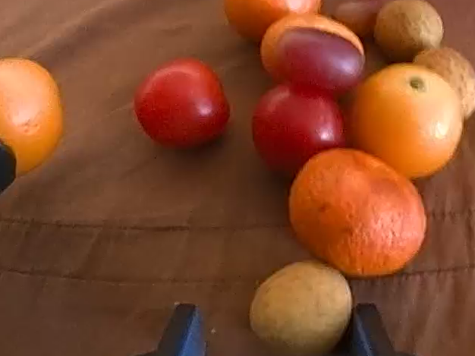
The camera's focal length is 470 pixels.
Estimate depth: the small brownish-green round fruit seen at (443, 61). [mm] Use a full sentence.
By my estimate, the small brownish-green round fruit seen at (443, 61) is 146 mm from the camera.
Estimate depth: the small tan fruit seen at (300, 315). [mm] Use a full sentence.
By my estimate, the small tan fruit seen at (300, 315) is 112 mm from the camera.
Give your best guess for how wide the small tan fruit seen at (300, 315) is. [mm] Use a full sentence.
The width across the small tan fruit seen at (300, 315) works out to 26 mm.
